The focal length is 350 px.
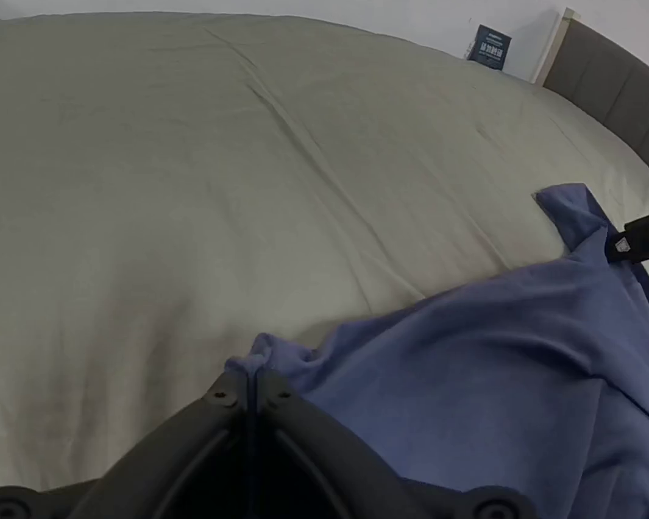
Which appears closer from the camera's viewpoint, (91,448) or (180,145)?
(91,448)

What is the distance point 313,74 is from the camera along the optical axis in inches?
17.43

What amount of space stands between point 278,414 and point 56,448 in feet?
0.395

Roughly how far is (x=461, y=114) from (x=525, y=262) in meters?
0.300

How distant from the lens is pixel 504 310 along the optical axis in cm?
22.8

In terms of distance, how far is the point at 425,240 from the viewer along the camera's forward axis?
273 millimetres

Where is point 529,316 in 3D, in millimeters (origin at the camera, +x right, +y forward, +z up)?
(155, 233, -45)

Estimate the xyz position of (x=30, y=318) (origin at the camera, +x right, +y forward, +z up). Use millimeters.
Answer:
(-156, 139, -38)

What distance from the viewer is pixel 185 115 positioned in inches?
11.54

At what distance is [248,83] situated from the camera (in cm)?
37.2

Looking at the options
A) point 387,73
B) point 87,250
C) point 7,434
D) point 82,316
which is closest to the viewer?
point 7,434

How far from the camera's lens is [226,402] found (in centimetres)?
8.6

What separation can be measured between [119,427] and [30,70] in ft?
1.507

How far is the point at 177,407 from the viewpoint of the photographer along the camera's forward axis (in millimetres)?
146

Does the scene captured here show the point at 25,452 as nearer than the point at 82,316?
Yes

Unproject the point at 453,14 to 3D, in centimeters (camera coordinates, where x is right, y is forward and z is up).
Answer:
(44.9, 87.4, 74.1)

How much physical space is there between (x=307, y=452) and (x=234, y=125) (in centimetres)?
29.8

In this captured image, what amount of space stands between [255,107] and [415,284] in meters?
0.241

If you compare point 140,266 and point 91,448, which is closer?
point 91,448

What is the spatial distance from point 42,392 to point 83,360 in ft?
0.092

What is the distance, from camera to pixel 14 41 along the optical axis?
1.115ft

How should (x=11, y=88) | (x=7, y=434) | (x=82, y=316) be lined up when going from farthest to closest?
(x=11, y=88)
(x=82, y=316)
(x=7, y=434)

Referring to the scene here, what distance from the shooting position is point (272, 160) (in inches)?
11.08
